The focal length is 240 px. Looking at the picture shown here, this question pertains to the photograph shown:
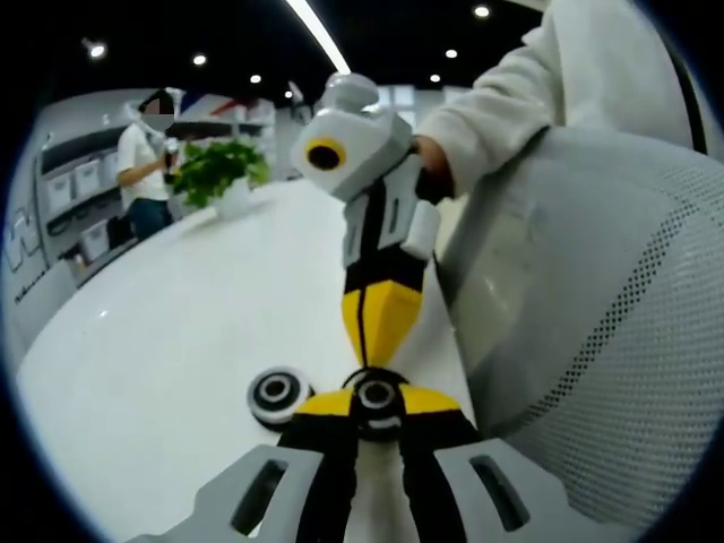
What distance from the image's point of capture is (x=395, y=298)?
0.124 metres

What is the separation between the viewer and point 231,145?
61.3cm

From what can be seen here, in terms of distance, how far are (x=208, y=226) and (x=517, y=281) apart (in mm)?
849

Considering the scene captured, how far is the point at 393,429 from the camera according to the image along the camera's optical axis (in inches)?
4.26

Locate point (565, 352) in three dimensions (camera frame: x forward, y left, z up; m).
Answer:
(0.106, -0.118, -0.045)

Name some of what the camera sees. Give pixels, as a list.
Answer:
- person [145,170]

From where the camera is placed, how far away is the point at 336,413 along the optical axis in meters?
0.082

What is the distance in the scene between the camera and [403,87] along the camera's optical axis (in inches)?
153.40

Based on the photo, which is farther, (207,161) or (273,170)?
(273,170)

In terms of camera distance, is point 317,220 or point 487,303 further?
point 317,220

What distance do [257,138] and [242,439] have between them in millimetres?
4448

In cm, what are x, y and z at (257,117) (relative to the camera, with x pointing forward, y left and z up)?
(312.3, 195.5, 277.1)

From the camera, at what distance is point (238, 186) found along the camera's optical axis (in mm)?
689

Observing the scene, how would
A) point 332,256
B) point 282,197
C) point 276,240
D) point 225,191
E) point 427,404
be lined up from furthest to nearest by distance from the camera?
point 282,197
point 225,191
point 276,240
point 332,256
point 427,404

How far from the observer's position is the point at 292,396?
0.123 m

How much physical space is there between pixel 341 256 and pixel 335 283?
75 mm

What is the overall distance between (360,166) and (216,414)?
0.202m

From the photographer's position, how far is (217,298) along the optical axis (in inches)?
10.32
